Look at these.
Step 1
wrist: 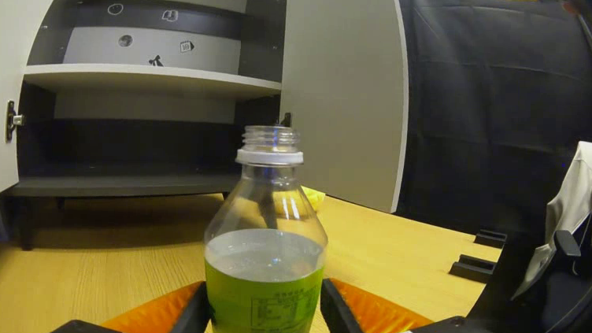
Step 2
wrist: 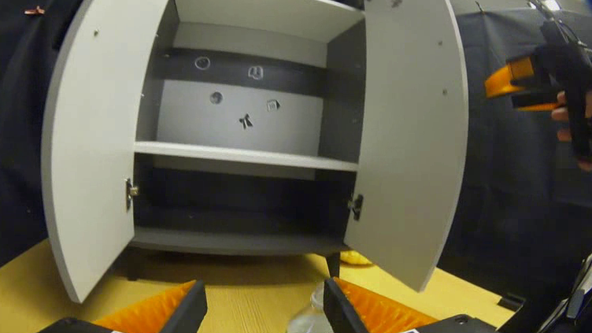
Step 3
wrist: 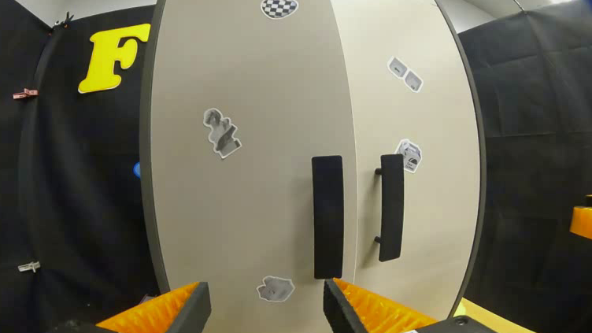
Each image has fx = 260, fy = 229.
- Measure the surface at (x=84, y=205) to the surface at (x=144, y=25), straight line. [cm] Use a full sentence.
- In the real scene, the surface at (x=84, y=205) and the surface at (x=144, y=25) are separated by 85.8 cm, point to point.
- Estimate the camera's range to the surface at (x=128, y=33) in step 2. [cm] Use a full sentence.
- The surface at (x=128, y=33) in step 2 is at a depth of 24.9 cm.
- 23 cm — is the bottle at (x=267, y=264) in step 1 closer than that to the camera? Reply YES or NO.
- YES
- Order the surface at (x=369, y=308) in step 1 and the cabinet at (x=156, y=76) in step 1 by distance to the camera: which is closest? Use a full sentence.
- Looking at the surface at (x=369, y=308) in step 1 and the cabinet at (x=156, y=76) in step 1, the camera sits closer to the surface at (x=369, y=308) in step 1.
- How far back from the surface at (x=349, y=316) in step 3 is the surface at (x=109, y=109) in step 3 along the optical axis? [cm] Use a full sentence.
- From the viewpoint, the surface at (x=109, y=109) in step 3 is farther than the surface at (x=349, y=316) in step 3 by approximately 60.2 cm.
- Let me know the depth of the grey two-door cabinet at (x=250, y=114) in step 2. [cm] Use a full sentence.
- The camera's distance to the grey two-door cabinet at (x=250, y=114) in step 2 comes out to 71.2 cm.
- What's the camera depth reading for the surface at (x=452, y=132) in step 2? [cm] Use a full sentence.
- Measured from the camera, the surface at (x=452, y=132) in step 2 is 31.2 cm away.
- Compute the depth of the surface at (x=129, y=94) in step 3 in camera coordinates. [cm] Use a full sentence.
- In camera coordinates, the surface at (x=129, y=94) in step 3 has a depth of 73.9 cm.
